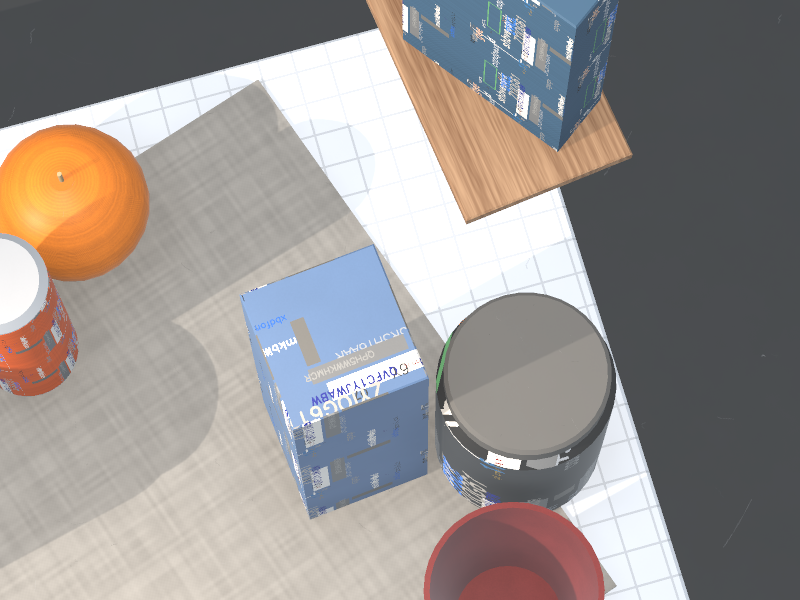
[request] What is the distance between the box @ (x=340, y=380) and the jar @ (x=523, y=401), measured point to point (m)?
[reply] ~0.11m
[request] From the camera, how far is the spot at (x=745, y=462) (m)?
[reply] ~2.40m
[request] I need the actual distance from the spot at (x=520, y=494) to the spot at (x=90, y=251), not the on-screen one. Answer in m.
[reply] ~0.26m
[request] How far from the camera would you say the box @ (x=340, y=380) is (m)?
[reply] ~1.26m
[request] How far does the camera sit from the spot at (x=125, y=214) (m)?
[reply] ~1.44m
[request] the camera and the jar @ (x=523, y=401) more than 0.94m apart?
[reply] yes
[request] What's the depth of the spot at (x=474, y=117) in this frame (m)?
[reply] ~1.41m
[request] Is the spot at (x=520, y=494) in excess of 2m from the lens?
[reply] no
